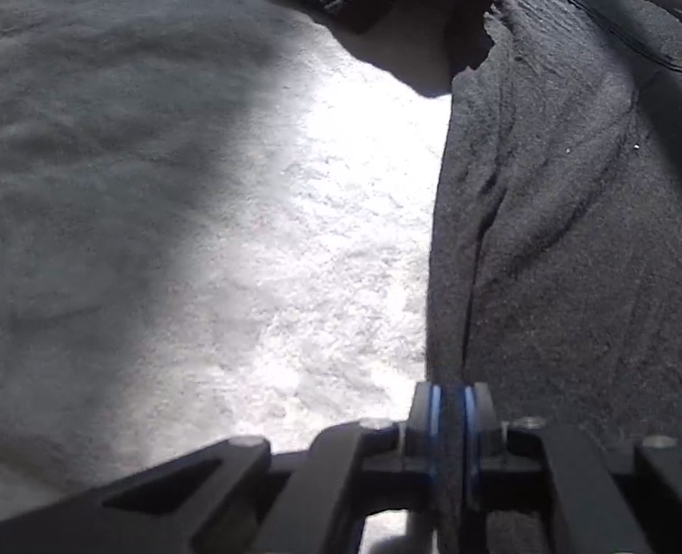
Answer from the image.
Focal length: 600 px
Which of these is closer to the viewer: the spot at (586, 326) or the black shirt at (656, 251)? spot at (586, 326)
Estimate the distance between the camera and the spot at (379, 319). (Unit: inches) Leave out the unit. 7.0
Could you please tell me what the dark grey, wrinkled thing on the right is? It is a piece of dark cloth, possibly a garment.
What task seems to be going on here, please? The gripper seems to be handling a piece of cloth, perhaps to fold or move it.
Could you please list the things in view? Dark cloth, pale fabric surface, gripper
